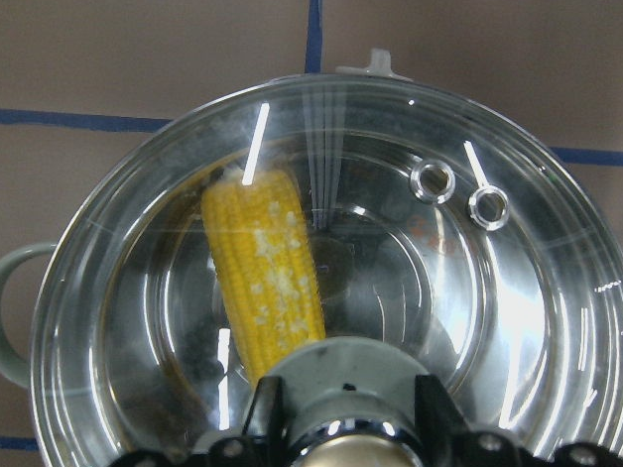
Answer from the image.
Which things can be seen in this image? Pot, clear lid, corn, gripper, surface with blue lines
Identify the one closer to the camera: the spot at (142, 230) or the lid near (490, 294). spot at (142, 230)
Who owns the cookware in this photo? Can't tell from the photo.
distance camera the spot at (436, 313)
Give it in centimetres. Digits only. 27.2
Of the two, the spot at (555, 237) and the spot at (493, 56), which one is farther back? spot at (493, 56)
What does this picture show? A wrist or gripper camera looks down at a metal pot covered by a clear lid, with a yellow corn cob inside, on a brownish surface with blue lines.
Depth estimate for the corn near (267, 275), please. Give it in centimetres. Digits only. 22.9
